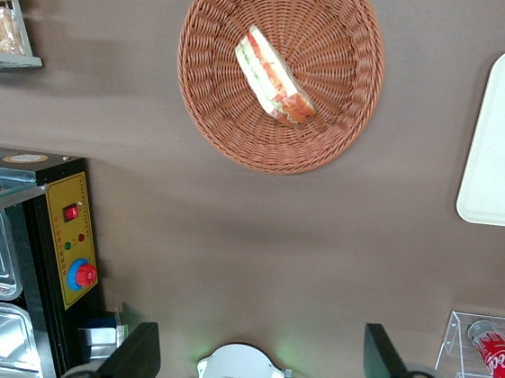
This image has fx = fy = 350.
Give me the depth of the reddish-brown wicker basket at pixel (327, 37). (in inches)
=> approx. 19.9 in
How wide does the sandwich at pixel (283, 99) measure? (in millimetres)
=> approx. 55 mm
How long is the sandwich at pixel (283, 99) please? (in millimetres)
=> approx. 148 mm
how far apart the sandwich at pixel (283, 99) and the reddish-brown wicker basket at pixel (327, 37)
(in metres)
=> approx. 0.150 m
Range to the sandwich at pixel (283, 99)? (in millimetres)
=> approx. 434 mm
